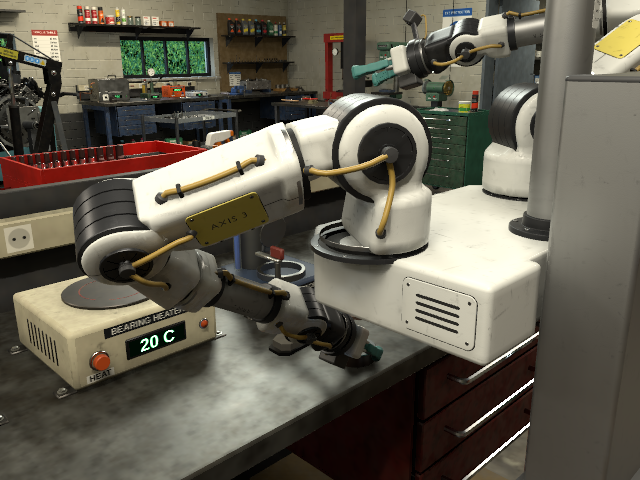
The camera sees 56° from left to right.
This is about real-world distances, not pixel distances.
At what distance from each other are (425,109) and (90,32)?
431.4 centimetres

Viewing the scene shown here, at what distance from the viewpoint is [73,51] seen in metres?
7.42

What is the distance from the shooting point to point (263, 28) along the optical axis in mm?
9085

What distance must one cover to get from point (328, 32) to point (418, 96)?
1.91 m

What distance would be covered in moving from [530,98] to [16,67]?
7.58 m

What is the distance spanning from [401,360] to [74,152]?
94.50 inches

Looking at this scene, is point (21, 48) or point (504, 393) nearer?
point (504, 393)

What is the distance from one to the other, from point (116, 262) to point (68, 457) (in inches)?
13.42

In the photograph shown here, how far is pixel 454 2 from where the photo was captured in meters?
7.50

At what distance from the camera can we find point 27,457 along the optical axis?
2.542 ft

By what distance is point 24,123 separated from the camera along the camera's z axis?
5247 millimetres

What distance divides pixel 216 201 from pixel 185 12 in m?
8.56

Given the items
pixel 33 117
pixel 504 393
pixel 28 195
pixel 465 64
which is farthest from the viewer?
pixel 33 117

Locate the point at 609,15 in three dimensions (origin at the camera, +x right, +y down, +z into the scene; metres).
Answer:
(0.436, -0.338, 0.912)

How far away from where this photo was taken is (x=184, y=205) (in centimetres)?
57.7

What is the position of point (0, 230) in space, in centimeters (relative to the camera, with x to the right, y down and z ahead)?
(-60.7, -1.8, 115.1)

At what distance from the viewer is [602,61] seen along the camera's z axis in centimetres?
84.4

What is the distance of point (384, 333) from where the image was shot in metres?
1.11

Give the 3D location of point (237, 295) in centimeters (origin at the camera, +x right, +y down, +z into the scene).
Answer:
(-10.1, 6.8, 74.0)

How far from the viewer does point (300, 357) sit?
1028mm

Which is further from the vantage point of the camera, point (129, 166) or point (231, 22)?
point (231, 22)

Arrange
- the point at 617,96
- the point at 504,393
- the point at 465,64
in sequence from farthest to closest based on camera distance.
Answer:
the point at 504,393 > the point at 465,64 > the point at 617,96

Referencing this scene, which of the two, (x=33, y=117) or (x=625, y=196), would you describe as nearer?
(x=625, y=196)
